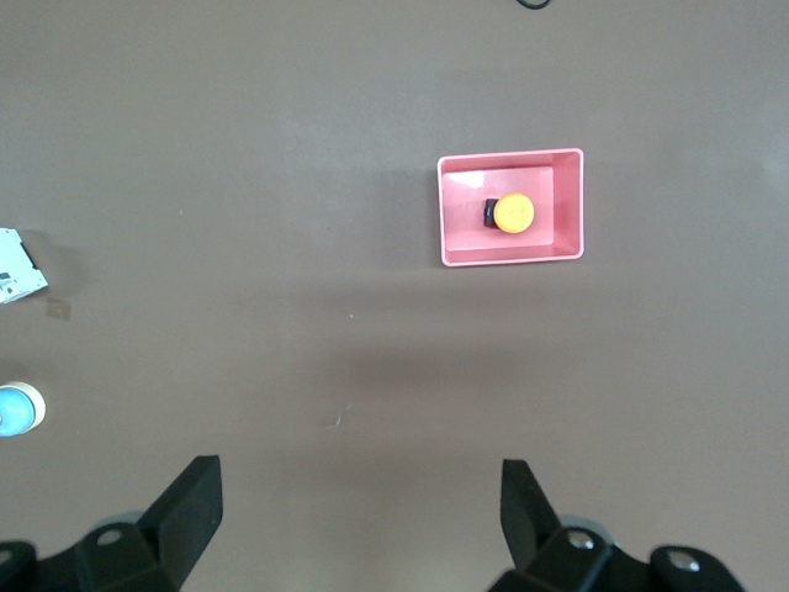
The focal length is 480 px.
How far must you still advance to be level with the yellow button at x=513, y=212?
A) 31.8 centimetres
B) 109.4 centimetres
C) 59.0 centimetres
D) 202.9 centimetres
A)

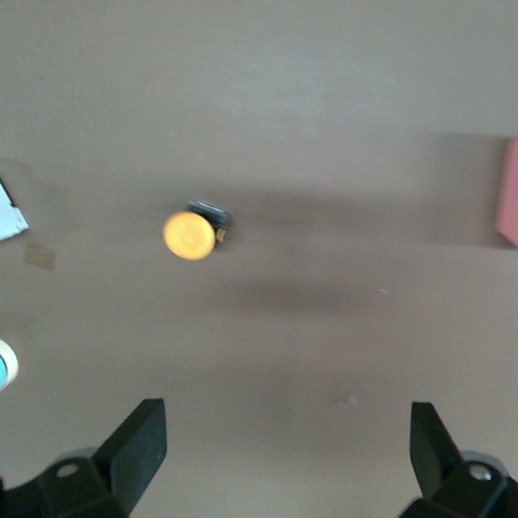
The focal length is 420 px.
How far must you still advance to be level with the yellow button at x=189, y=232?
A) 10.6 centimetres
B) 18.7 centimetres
B)

